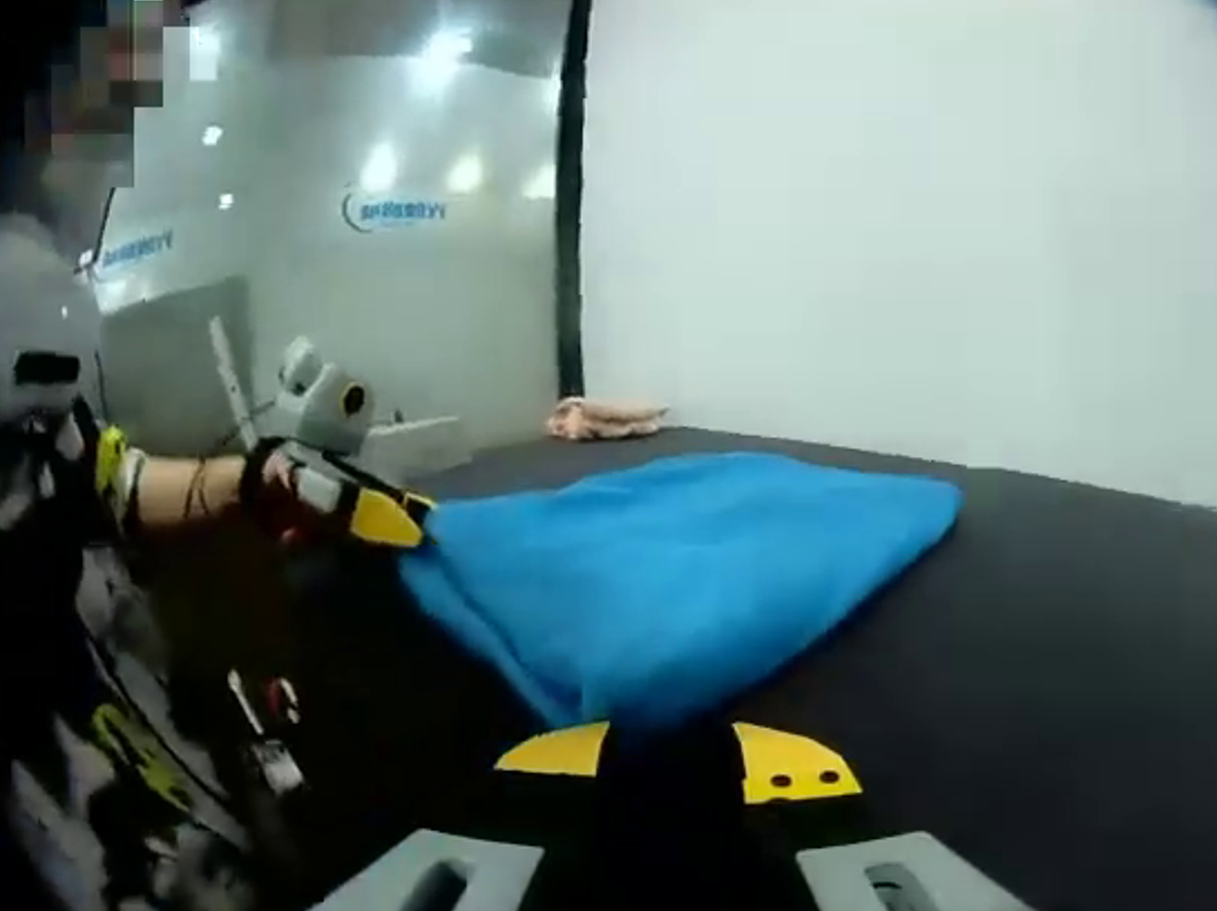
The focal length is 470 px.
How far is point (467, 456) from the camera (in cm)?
64.6
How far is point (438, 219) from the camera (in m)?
0.818
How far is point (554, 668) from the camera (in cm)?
15.4
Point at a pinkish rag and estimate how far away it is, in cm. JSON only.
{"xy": [604, 418], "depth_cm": 78.3}
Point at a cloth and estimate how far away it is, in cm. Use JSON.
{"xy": [682, 566], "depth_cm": 20.6}
